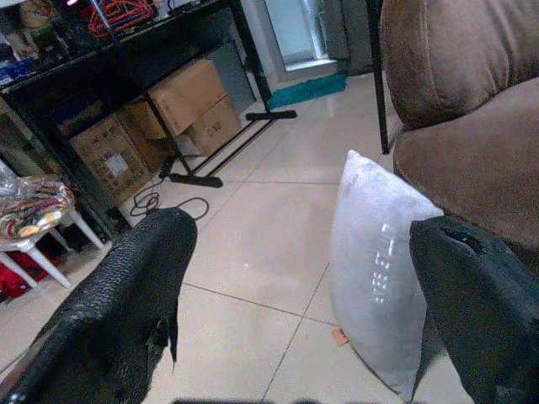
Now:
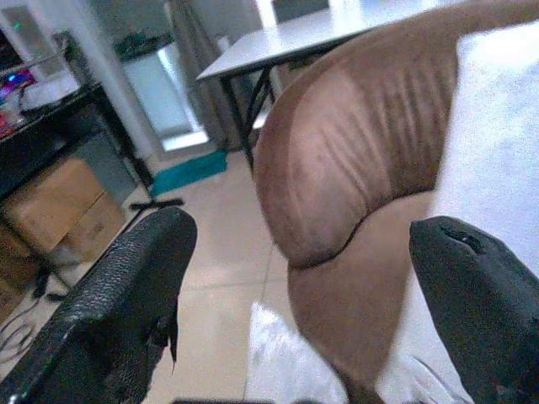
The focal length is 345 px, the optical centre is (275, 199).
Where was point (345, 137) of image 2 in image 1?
out of view
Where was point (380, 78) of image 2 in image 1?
out of view
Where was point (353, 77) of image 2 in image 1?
out of view
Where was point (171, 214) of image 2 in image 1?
on the gripper
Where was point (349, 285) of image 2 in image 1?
[470, 135]
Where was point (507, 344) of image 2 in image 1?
on the gripper
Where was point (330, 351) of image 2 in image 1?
[435, 190]
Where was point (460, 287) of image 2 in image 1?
on the gripper
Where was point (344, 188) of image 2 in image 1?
[488, 38]
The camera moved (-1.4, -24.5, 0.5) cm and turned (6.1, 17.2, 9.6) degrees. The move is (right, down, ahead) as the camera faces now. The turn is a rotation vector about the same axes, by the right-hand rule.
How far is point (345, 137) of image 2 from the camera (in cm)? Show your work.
Match in image 1: out of view, so can't triangulate
Estimated depth ~ 74.3 cm
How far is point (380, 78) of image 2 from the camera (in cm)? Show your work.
Match in image 1: out of view, so can't triangulate
Estimated depth ~ 76.0 cm
